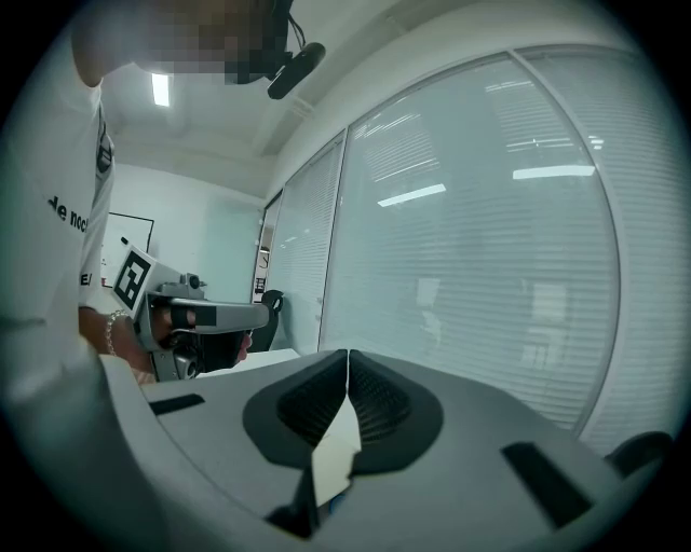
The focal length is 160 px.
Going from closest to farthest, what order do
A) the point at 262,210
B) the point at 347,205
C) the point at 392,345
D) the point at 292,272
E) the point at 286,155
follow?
the point at 392,345 → the point at 347,205 → the point at 292,272 → the point at 286,155 → the point at 262,210

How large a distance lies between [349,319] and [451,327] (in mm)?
418

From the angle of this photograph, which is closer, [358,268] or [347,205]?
[358,268]

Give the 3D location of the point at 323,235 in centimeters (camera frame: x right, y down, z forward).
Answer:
(-13.5, -21.6, 90.8)

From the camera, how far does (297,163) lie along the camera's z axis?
1429 mm

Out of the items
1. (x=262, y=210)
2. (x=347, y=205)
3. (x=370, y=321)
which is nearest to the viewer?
(x=370, y=321)

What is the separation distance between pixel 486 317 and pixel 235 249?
2.624 meters

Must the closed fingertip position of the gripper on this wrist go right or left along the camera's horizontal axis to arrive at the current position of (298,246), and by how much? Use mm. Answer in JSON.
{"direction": "left", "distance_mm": 339}

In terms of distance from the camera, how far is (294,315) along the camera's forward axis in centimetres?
107.5

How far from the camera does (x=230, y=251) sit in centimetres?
200.7

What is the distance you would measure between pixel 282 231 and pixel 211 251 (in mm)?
1305

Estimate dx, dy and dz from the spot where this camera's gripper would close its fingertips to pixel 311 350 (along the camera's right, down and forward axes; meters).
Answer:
(-0.196, 0.388, 0.766)

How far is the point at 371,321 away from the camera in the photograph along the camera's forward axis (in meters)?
0.619

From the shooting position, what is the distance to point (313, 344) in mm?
860

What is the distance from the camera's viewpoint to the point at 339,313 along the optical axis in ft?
2.482

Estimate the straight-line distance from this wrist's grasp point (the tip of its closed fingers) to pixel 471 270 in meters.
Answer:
0.443

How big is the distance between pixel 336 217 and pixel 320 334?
0.633 meters

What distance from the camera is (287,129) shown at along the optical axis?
6.048 feet

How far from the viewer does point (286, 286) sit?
1208 millimetres

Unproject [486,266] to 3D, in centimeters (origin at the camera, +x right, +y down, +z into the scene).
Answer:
(36.2, -1.8, 35.2)

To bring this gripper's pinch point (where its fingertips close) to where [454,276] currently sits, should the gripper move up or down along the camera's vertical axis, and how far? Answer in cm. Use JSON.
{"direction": "up", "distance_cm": 4.5}

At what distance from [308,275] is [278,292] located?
1.143 ft

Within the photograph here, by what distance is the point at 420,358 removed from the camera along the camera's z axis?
46.3 cm

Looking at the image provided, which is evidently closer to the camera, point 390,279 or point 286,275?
point 390,279

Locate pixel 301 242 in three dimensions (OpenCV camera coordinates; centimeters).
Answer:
(-31.6, -22.1, 110.8)

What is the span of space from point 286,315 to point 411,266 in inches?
38.90

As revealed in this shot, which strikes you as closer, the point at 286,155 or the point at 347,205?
the point at 347,205
